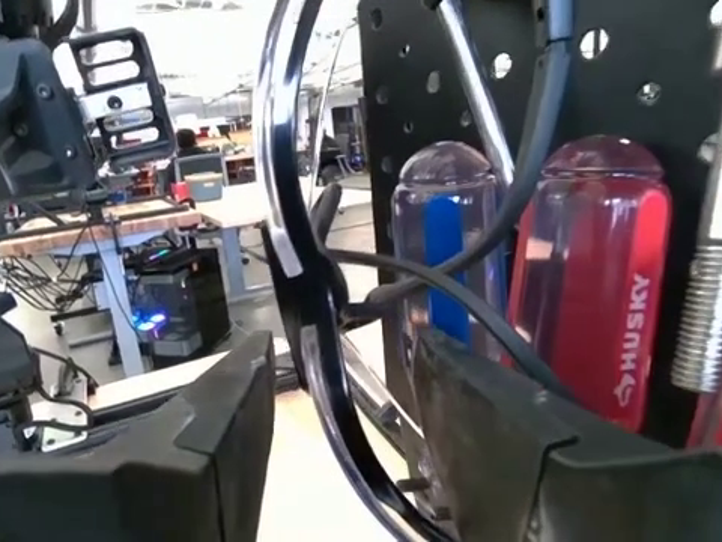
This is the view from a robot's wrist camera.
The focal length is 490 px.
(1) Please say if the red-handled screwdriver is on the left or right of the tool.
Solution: right
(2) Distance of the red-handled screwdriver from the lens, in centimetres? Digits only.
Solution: 10.7
